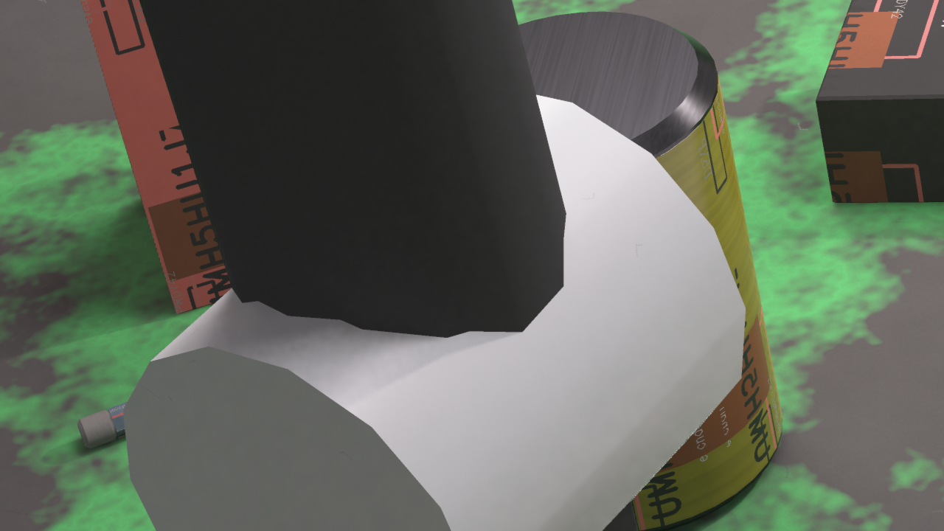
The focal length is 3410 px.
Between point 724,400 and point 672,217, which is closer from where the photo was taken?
point 672,217

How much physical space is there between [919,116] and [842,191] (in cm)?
3.4

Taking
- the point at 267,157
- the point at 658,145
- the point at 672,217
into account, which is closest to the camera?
the point at 267,157

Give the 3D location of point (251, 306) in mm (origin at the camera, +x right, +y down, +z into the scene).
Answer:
(-40, 7, 615)

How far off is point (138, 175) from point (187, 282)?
0.04 m

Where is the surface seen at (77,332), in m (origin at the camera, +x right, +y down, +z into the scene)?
(-0.110, 0.019, 0.954)

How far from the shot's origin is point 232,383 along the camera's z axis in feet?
2.00

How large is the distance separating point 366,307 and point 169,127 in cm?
32.6

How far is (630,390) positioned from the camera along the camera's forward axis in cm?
63.0

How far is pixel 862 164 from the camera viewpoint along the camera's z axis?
0.92 metres

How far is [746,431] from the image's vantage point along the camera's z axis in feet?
2.70

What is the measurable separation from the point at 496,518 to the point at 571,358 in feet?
0.11

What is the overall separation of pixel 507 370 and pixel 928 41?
344 millimetres

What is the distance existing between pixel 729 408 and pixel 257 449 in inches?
8.81

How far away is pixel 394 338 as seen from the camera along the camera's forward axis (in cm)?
60.5

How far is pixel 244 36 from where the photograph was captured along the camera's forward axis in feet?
1.89

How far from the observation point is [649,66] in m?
0.80

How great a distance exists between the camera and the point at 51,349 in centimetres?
94.9

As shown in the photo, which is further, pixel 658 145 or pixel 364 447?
pixel 658 145

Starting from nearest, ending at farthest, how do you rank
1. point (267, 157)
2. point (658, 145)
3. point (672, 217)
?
point (267, 157)
point (672, 217)
point (658, 145)

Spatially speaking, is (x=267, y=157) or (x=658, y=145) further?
(x=658, y=145)

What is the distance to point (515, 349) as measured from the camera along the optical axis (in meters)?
0.61

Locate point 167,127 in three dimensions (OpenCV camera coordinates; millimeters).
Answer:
(-82, -37, 919)
